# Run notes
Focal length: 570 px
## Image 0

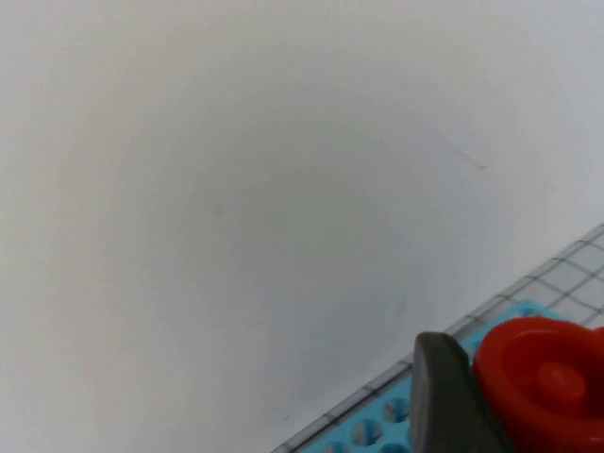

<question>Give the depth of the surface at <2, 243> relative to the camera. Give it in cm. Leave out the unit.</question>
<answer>32.0</answer>
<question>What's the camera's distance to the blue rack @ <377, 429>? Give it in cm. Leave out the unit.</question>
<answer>49.9</answer>
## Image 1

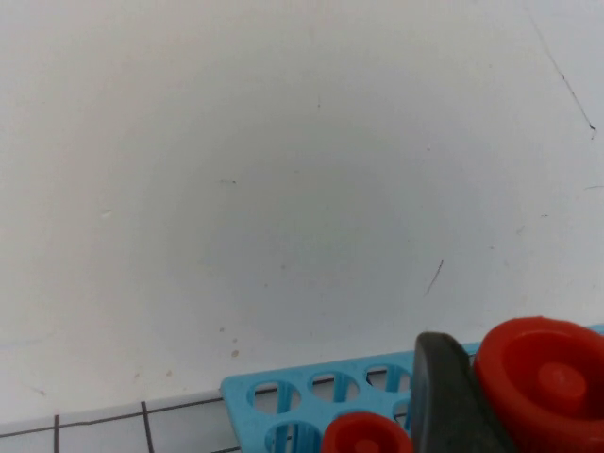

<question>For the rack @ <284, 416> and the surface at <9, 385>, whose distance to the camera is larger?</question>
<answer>surface at <9, 385></answer>
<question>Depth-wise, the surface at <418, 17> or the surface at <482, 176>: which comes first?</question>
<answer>surface at <418, 17></answer>
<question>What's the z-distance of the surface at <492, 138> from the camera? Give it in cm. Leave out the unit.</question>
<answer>38.7</answer>
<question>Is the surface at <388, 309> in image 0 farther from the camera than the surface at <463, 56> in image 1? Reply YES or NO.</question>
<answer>YES</answer>
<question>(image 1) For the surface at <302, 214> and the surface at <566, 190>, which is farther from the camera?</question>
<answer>surface at <566, 190></answer>
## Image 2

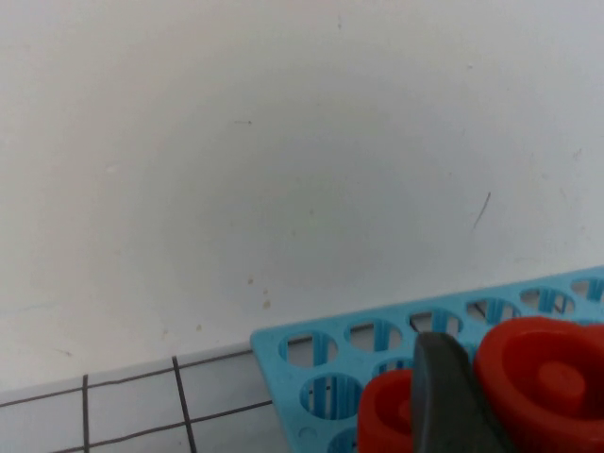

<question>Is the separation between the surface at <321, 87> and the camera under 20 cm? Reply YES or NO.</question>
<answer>NO</answer>
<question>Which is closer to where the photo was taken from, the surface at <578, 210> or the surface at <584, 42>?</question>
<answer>surface at <584, 42></answer>
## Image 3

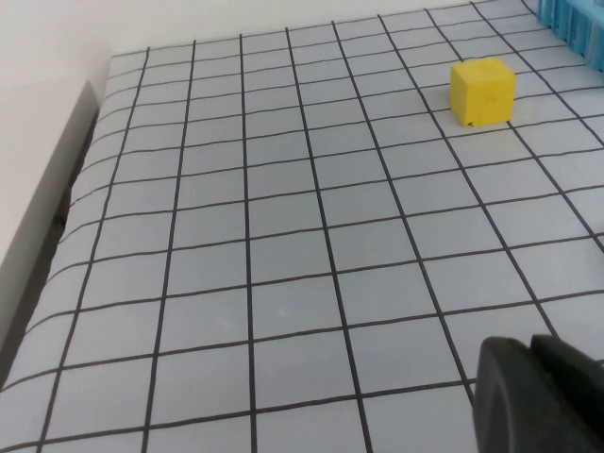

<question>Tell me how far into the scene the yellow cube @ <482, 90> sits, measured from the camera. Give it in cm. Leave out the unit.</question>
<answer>43.4</answer>
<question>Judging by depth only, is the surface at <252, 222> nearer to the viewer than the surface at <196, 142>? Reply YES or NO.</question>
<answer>YES</answer>
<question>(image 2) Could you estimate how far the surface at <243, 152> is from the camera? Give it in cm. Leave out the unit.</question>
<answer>30.6</answer>
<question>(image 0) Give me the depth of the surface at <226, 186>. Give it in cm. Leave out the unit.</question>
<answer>39.1</answer>
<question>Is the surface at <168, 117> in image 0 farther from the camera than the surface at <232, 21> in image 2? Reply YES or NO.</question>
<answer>YES</answer>
